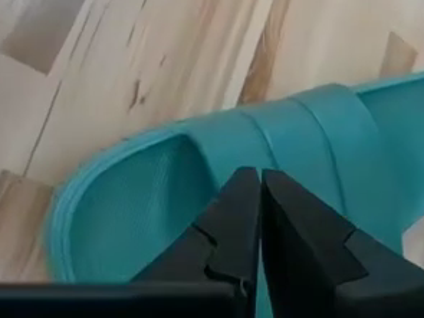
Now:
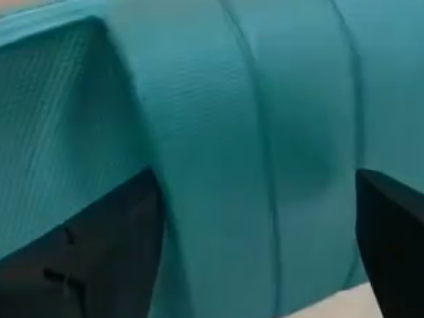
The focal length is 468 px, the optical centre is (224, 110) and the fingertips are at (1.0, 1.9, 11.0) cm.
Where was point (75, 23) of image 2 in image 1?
[171, 137]
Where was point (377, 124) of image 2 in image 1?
[355, 183]
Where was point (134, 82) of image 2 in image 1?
[208, 163]
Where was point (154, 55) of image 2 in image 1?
[217, 149]
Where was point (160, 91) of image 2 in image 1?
[222, 166]
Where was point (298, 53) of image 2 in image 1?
[298, 141]
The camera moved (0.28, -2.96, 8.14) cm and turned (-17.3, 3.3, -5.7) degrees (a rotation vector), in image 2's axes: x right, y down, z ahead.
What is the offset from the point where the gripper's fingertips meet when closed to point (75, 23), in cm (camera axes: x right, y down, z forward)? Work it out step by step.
In image 1: (171, 137)
Lens distortion: small
With the camera's turn undone = (171, 137) rotated by (17.3, -3.3, 5.7) degrees = (146, -14)
Shift in x = 146 - 75 = 71 px
Pixels from centre = 146 - 224 = -78 px
Depth = (focal length * move right - pixels from centre * move ahead) / shift = (468 * 0.28 - (-78) * 8.14) / 71 = (131.04 - (-634.92)) / 71 = 765.96 / 71 = 10.8 cm
Right of the camera = (x - centre x) * depth / focal length = (75 - 224) * 10.8 / 468 = -3.4 cm
Down from the camera = (y - centre y) * depth / focal length = (23 - 110) * 10.8 / 468 = -2.0 cm
From the fingertips = (right, down, depth) - fingertips = (-3.4, -2.0, 10.8) - (1.0, 1.9, 11.0) = (-4.4, -3.9, -0.2) cm
Between the fingers? no
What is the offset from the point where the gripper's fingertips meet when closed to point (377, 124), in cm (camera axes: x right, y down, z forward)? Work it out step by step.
In image 1: (355, 183)
Lens distortion: small
With the camera's turn undone = (355, 183) rotated by (17.3, -3.3, 5.7) degrees = (325, 52)
Shift in y = 52 - 124 = -72 px
Pixels from centre = 52 - 110 = -58 px
Depth = (focal length * move down - pixels from centre * move ahead) / shift = (468 * (-2.96) - (-58) * 8.14) / (-72) = (-1385.28 - (-472.12)) / (-72) = -913.16 / (-72) = 12.7 cm
Right of the camera = (x - centre x) * depth / focal length = (377 - 224) * 12.7 / 468 = 4.2 cm
Down from the camera = (y - centre y) * depth / focal length = (124 - 110) * 12.7 / 468 = 0.4 cm
From the fingertips = (right, down, depth) - fingertips = (4.2, 0.4, 12.7) - (1.0, 1.9, 11.0) = (3.2, -1.5, 1.7) cm
Between the fingers? no
